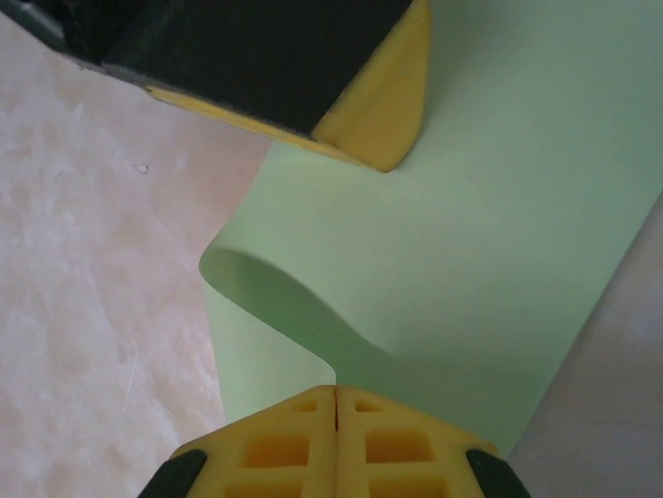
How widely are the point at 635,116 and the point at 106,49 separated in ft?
0.368

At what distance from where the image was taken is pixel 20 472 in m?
0.151

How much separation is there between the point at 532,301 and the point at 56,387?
0.536ft

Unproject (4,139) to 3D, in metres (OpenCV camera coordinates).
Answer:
(-0.143, -0.050, 0.176)

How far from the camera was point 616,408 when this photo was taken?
0.090 m

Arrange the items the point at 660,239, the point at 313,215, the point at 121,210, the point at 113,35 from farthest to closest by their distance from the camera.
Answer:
the point at 121,210, the point at 313,215, the point at 660,239, the point at 113,35

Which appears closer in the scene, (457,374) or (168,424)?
(457,374)

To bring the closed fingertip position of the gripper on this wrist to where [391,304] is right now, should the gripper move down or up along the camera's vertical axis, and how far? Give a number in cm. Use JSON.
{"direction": "up", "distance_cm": 2.2}

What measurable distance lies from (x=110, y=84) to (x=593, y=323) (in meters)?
0.179

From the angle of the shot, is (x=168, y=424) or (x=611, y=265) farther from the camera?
(x=168, y=424)

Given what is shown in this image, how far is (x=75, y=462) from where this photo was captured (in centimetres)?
14.2

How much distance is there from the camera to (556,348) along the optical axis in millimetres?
95

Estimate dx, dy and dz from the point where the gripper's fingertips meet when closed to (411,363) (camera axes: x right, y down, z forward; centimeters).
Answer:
(2.0, -0.7, 1.2)

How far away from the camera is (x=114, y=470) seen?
13.6 cm

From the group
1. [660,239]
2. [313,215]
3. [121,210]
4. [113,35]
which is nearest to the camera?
[113,35]

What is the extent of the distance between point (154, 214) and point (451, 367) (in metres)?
0.109

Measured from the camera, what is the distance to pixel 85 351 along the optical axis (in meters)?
0.146

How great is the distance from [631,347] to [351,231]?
7.2 centimetres

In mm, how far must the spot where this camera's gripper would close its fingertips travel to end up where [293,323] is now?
30

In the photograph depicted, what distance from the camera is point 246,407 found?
0.119 meters

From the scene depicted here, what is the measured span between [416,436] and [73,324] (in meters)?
0.137

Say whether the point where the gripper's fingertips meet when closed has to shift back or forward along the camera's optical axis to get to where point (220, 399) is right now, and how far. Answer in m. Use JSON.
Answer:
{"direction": "forward", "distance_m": 0.032}

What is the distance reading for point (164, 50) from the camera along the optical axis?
0.063m

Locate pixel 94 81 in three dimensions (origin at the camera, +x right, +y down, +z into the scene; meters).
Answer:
(-0.094, -0.068, 0.160)

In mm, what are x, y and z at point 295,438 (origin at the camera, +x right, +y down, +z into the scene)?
(-6, 32, 71)

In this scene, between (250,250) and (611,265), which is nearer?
(611,265)

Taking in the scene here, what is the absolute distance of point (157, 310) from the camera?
137mm
